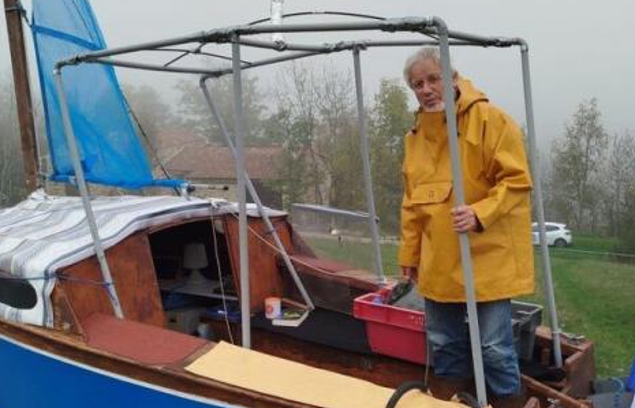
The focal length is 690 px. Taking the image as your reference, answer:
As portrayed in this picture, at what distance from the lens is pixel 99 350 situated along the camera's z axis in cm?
331

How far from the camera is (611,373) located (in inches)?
233

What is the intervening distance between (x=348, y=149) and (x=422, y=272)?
8.20m

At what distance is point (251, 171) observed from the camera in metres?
7.19

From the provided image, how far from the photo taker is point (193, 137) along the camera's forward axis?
9.75 meters

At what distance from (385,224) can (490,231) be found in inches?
368

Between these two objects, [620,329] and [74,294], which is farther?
[620,329]

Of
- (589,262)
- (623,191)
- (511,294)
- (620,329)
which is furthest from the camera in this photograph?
(623,191)

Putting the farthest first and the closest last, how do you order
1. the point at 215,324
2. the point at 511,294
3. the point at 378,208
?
the point at 378,208, the point at 215,324, the point at 511,294

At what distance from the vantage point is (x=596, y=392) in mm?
3940

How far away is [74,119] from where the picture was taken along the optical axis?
464 centimetres

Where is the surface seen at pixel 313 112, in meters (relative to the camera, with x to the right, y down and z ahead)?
(-0.09, -1.98, 14.91)

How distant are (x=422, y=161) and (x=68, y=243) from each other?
2.07 m

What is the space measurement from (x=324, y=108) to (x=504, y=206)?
10.9 m

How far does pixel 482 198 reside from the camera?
2.96 metres

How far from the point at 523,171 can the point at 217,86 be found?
143 inches

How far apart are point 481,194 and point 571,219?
1482 inches

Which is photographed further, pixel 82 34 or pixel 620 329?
pixel 620 329

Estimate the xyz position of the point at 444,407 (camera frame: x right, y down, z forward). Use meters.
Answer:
(0.52, 0.83, 2.81)

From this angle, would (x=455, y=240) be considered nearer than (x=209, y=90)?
Yes

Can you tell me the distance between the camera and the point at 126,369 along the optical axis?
3210 millimetres

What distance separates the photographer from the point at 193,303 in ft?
16.1

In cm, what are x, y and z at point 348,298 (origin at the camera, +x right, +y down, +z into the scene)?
(23, 67, 492)
